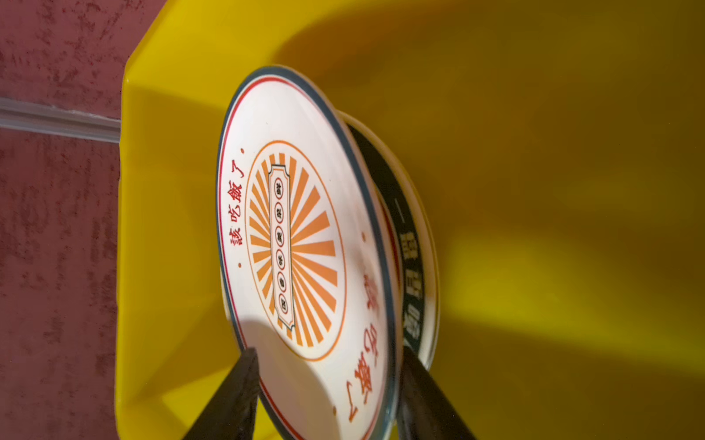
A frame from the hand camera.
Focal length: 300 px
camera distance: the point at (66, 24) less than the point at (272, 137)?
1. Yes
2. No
2
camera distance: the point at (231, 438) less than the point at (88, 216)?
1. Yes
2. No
1
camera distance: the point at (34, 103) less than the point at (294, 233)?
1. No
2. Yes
1
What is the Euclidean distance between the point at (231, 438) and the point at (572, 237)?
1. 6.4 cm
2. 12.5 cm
2
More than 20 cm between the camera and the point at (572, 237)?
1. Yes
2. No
2
